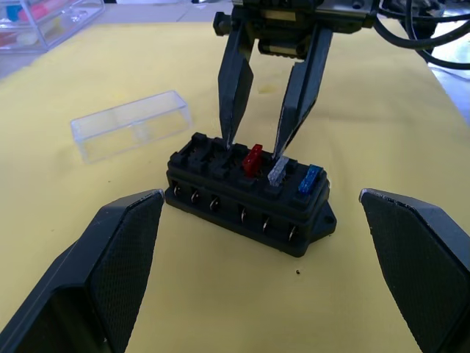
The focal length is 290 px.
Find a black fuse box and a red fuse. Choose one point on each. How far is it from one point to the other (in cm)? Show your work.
Black fuse box: pixel (211, 187), depth: about 16.1 cm
Red fuse: pixel (252, 162), depth: about 15.6 cm
Offset in the image plane: about 2.6 cm
Depth offset = 16.1 - 15.6 = 0.5 cm
Distance = sqrt(offset in the image plane^2 + depth offset^2) = sqrt(2.6^2 + 0.5^2) = 2.6 cm
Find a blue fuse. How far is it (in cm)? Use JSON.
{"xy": [305, 187], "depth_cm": 14.2}
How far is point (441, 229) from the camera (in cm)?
6.7
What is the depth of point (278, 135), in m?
0.161
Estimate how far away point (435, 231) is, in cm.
6.7
